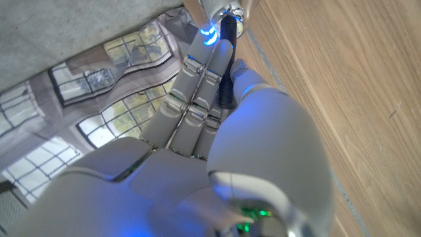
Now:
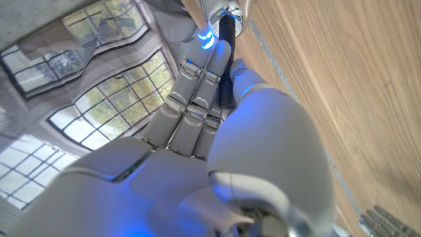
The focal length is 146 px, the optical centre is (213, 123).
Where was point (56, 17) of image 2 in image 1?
[99, 43]
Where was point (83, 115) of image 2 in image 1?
[106, 124]
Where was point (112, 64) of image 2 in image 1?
[138, 82]
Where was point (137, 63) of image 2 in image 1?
[158, 83]
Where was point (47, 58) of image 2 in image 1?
[86, 74]
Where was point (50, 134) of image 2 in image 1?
[76, 138]
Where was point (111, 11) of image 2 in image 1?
[143, 40]
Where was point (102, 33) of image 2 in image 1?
[134, 57]
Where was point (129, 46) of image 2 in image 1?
[154, 68]
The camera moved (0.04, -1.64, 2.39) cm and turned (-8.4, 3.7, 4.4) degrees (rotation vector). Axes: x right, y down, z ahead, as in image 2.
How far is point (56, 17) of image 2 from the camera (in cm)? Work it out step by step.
In image 1: (99, 43)
Lens distortion: small, but non-square pixels can throw off triangulation
Depth by eye ≈ 44.7 cm
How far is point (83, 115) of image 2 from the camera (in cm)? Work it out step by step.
In image 1: (106, 124)
Lens distortion: small
Corrected for the turn = (106, 124) rotated by (8.4, -3.7, -4.4) degrees = (90, 111)
Shift in x = 90 − 83 = 7 px, too small to triangulate
Depth by eye ≈ 42.1 cm
